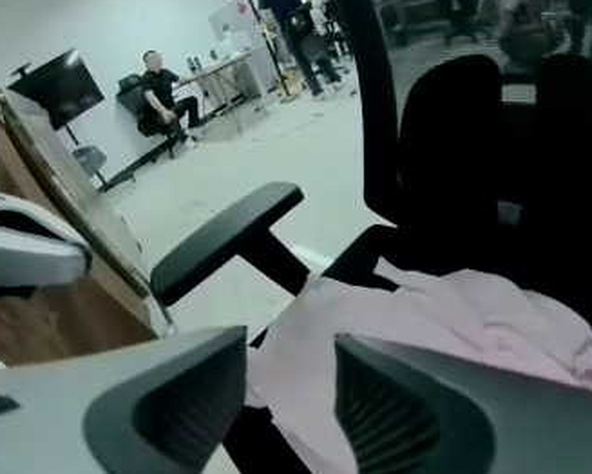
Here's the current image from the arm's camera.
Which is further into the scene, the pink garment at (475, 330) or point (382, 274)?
point (382, 274)
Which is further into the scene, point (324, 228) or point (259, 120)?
point (259, 120)
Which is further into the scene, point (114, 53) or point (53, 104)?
point (114, 53)
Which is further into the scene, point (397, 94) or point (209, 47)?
point (209, 47)
